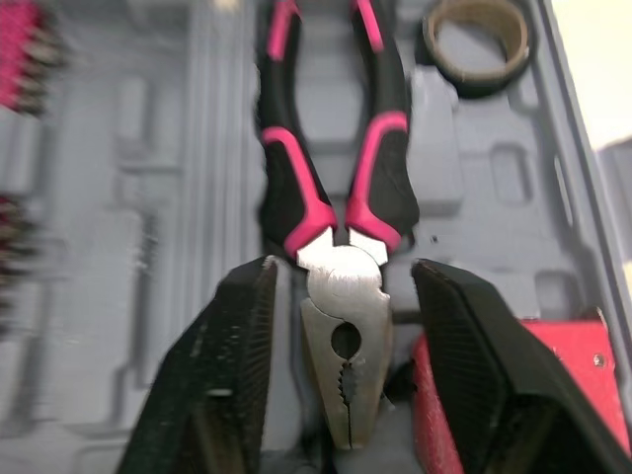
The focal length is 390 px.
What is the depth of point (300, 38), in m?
0.152
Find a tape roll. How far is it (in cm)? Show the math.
Position in the image: (501, 19)
Edge pixels: (418, 48), (533, 48)
Size in pixels = 533 - 418 = 115 px
Physical size ≈ 4.3 cm
Distance = focal length × physical size / size in pixels = 390 × 4.3 / 115 = 14.6 cm
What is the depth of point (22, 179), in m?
0.127
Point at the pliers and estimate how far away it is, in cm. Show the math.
Position in the image: (346, 313)
Edge pixels: (262, 226), (417, 220)
Size in pixels = √((417 - 262)² + (226 - 220)²) = 155 px
Physical size ≈ 4.7 cm
Distance = focal length × physical size / size in pixels = 390 × 4.7 / 155 = 11.8 cm
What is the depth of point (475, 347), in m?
0.069
